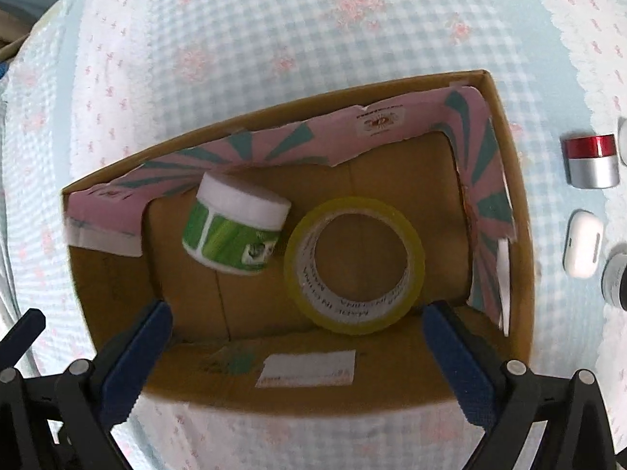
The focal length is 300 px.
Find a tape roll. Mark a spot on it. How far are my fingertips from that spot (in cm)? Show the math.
Where the fingertips would meet: pixel (299, 298), depth ≈ 12.9 cm
Tape roll: pixel (333, 312), depth ≈ 20.0 cm
Forward = object depth - fingertip depth = 20.0 - 12.9 = 7.1 cm
Right of the fingertips ≈ 2.4 cm
Down from the fingertips ≈ 3.1 cm
Total distance = √(forward² + right² + down²) = √(7.1² + 2.4² + 3.1²) = 8.1 cm
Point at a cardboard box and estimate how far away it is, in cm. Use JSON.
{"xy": [231, 321], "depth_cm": 24.6}
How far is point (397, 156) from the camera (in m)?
0.20
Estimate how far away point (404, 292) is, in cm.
18.6
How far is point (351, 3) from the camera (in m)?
0.21
